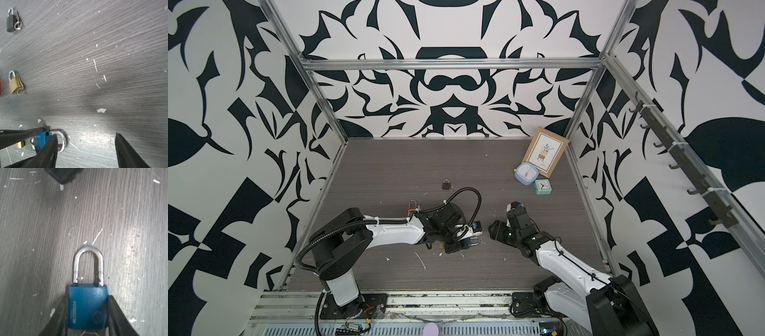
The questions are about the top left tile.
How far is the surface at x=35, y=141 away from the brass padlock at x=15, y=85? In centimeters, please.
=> Approx. 12.9 centimeters.
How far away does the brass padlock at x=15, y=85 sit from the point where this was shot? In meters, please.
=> Approx. 0.222 meters.
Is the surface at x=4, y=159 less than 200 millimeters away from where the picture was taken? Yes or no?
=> No.
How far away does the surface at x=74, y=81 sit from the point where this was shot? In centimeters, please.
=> Approx. 14.7 centimeters.
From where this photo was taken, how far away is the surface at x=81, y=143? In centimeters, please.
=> Approx. 13.9 centimeters.
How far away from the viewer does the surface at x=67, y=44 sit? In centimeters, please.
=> Approx. 15.4 centimeters.
